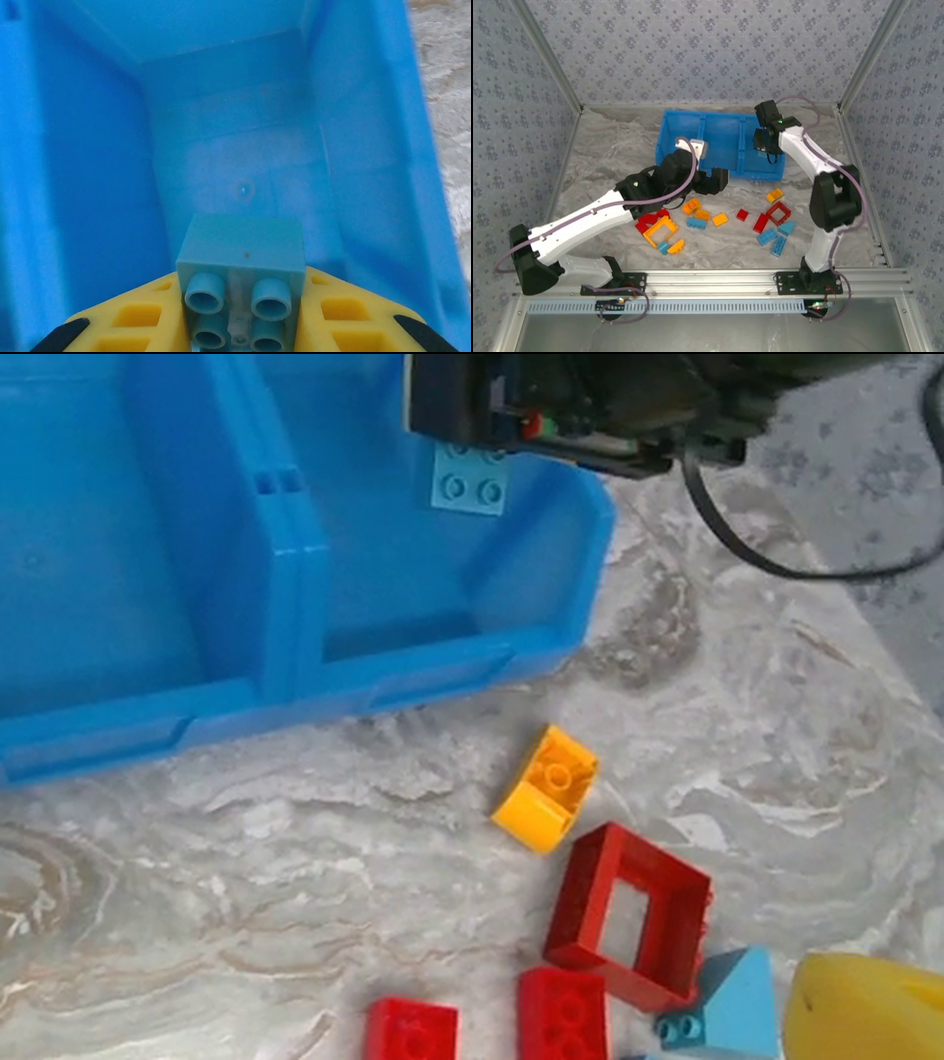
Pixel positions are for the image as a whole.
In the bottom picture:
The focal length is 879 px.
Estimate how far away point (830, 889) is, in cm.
47.0
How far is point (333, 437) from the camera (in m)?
0.495
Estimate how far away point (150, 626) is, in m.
0.405
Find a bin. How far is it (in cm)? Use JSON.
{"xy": [237, 430], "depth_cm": 33.8}
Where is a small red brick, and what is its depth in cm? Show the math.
Pixel: (414, 1043)
Edge pixels: (363, 1038), (457, 1050)
Size in pixels = √((457 - 363)² + (1050 - 1038)²) = 95 px
Real size ≈ 3.7 cm
Depth = focal length · real size / size in pixels = 879 · 3.7 / 95 = 34.2 cm
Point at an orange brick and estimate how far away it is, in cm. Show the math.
Pixel: (547, 785)
Edge pixels: (519, 840), (579, 743)
Size in pixels = √((579 - 519)² + (840 - 743)²) = 114 px
Real size ≈ 5.7 cm
Depth = focal length · real size / size in pixels = 879 · 5.7 / 114 = 44.0 cm
